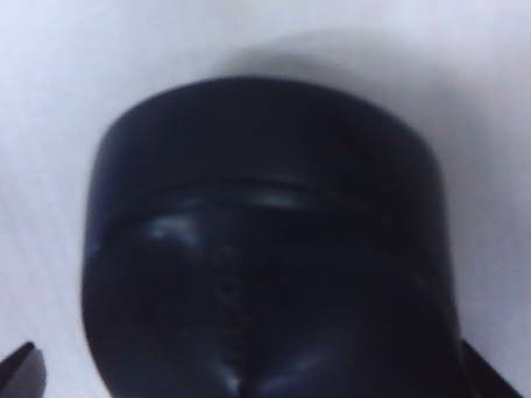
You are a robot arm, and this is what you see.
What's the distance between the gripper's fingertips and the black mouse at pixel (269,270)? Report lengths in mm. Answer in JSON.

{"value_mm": 27}

